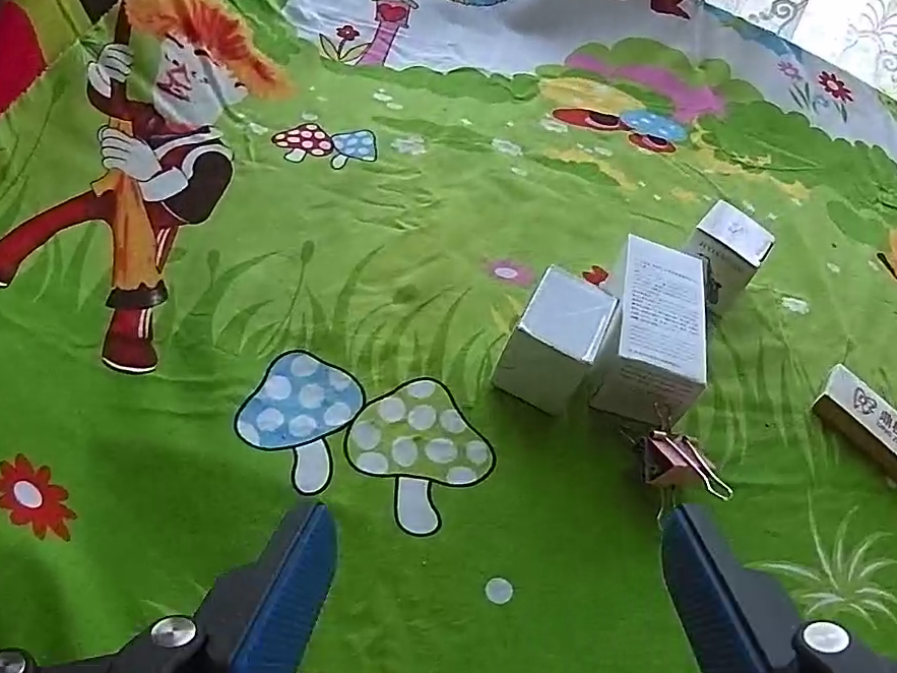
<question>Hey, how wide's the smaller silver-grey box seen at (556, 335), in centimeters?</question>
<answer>3.4 cm.</answer>
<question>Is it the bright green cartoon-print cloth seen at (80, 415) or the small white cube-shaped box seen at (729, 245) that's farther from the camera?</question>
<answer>The small white cube-shaped box.</answer>
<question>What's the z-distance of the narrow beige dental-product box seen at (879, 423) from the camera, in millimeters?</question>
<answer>292 mm.</answer>
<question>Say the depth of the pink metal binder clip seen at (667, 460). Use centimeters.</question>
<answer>23.7 cm.</answer>
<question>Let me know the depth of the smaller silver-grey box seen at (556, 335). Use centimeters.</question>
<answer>24.3 cm.</answer>
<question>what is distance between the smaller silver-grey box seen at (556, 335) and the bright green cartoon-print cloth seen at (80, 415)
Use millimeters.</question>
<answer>195 mm.</answer>
